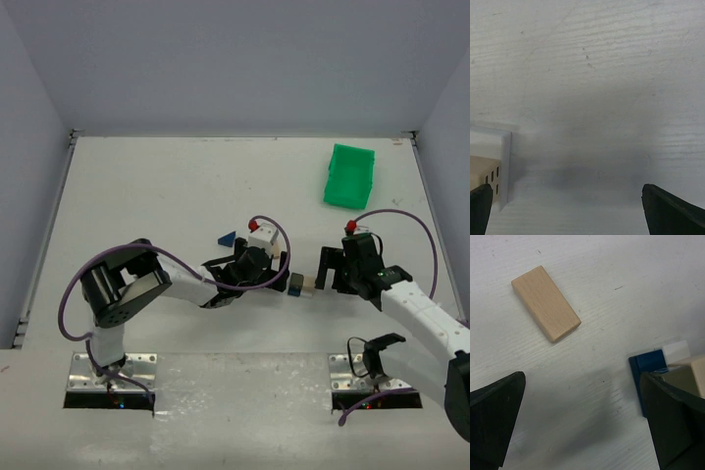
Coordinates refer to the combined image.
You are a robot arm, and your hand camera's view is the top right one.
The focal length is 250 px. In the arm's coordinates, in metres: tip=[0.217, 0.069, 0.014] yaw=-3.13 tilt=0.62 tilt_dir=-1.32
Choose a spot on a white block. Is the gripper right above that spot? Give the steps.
White block: at (488, 143)
Spot straight below the gripper: (575, 168)
Offset right in the picture: about -0.057 m
Offset up in the picture: about 0.019 m
Picture right, in the arm's axes = (cos(yaw), sin(yaw)) = (cos(-3.13), sin(-3.13)) = (-1.000, -0.012)
Picture up, in the arm's axes = (-sin(yaw), cos(yaw)) = (0.012, -1.000)
Move = offset right * picture right + offset up * picture up = -0.057 * (-1.000, -0.012) + 0.019 * (0.012, -1.000) = (0.057, -0.018) m
Goal = tip + move = (0.217, 0.069) + (0.057, -0.018) = (0.274, 0.051) m
Distance to move = sqrt(0.057^2 + (-0.018)^2) = 0.060 m
Lined up (within 0.02 m)? 0.060 >= 0.02, so no
